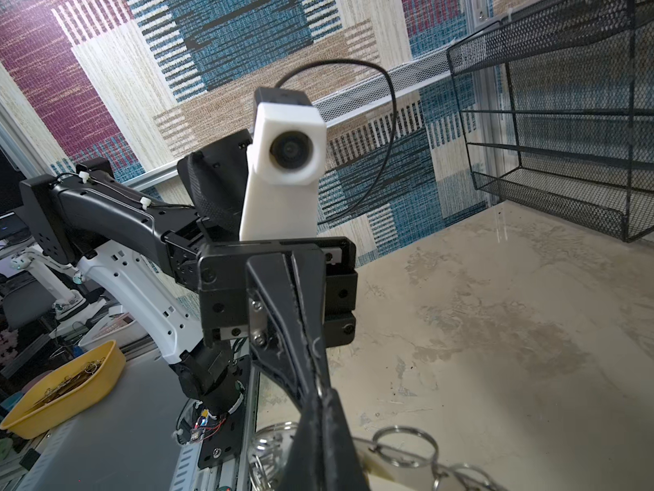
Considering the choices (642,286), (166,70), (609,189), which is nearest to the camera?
(642,286)

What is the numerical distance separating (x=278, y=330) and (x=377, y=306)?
489 millimetres

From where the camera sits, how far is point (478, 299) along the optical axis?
50.4cm

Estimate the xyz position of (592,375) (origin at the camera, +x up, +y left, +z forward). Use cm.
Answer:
(-14.8, -32.4, 34.5)

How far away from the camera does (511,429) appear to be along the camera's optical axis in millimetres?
330

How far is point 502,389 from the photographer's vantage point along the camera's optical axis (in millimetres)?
368

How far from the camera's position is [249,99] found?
62.2cm

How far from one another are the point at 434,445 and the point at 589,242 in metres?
0.46

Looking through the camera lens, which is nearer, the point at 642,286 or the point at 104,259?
the point at 104,259

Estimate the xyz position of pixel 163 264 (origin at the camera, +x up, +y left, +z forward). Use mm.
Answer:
(-18, 165, 275)

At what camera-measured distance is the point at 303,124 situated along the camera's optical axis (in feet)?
0.44

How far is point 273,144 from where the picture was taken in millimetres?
137

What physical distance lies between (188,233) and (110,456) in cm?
52.8

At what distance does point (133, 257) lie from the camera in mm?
400

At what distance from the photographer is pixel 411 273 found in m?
0.64

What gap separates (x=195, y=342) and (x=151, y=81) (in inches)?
20.51

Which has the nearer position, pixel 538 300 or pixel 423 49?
pixel 538 300
